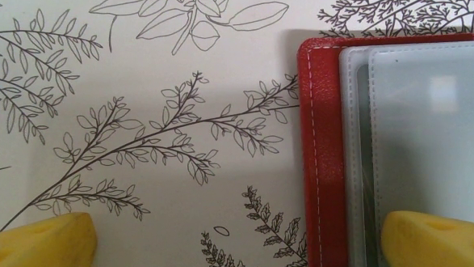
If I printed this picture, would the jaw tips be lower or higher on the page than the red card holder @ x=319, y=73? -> lower
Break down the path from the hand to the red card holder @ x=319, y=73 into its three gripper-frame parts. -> 2.1 cm to the right / 4.0 cm up / 2.3 cm forward
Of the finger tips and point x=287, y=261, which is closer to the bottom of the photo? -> point x=287, y=261
